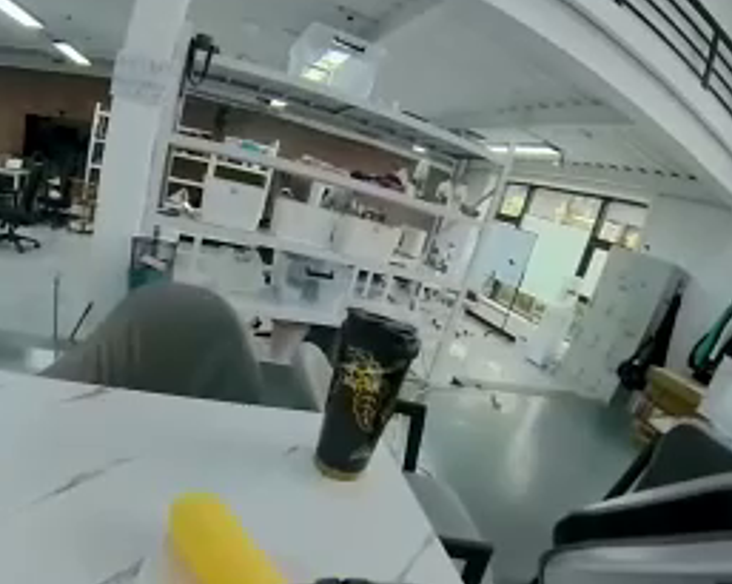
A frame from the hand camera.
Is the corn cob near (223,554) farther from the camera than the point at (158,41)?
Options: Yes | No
No
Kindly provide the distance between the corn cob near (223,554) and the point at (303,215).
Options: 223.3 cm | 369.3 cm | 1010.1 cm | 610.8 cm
223.3 cm
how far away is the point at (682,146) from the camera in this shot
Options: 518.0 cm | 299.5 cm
299.5 cm
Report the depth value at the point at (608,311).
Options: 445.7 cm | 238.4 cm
445.7 cm
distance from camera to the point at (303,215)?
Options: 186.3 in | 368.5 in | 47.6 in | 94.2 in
94.2 in
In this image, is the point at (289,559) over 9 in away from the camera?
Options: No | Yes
Yes
